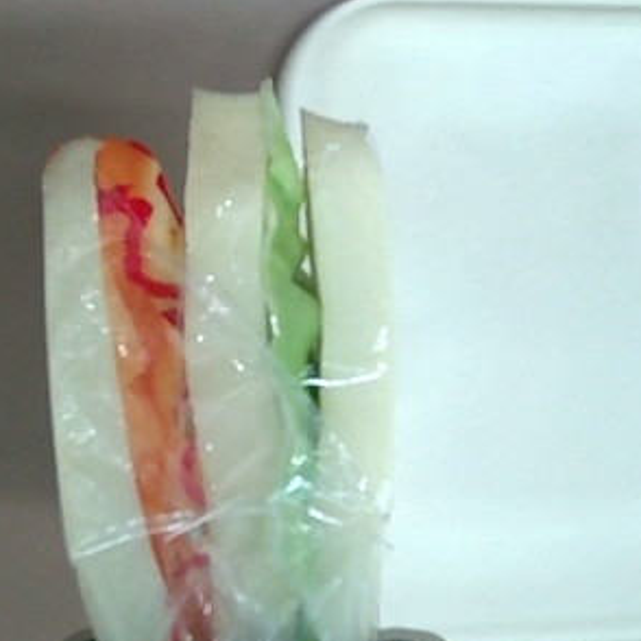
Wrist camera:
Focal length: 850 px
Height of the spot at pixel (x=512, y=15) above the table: 0.0 centimetres
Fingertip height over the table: 14.0 centimetres
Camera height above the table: 27.2 centimetres
